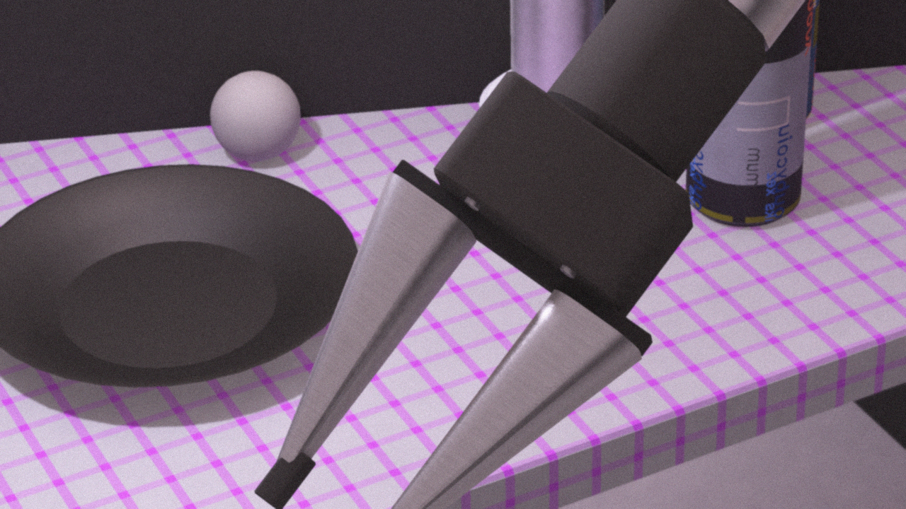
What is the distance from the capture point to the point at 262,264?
1157 millimetres

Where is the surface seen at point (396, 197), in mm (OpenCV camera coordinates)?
(-16, -16, 742)

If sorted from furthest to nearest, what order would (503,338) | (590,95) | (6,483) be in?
(503,338) > (6,483) > (590,95)

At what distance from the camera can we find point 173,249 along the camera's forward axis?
1169 millimetres

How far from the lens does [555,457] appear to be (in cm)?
104.9

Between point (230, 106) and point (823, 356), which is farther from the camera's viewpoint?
point (230, 106)

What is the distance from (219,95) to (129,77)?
5.3cm

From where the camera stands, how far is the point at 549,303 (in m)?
0.733

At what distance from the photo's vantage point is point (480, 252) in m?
1.169

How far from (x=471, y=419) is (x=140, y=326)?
41.6cm

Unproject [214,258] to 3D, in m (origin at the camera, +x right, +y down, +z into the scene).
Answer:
(-0.107, 0.002, 1.162)

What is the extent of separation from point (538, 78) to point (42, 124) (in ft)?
0.812

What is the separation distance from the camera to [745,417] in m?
1.090

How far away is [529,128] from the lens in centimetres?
73.3

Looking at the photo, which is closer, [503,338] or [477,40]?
[503,338]

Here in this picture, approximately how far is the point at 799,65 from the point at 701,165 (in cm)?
6.6

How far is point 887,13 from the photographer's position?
50.29 inches

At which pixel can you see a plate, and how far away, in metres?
[169, 275], 1.152 metres
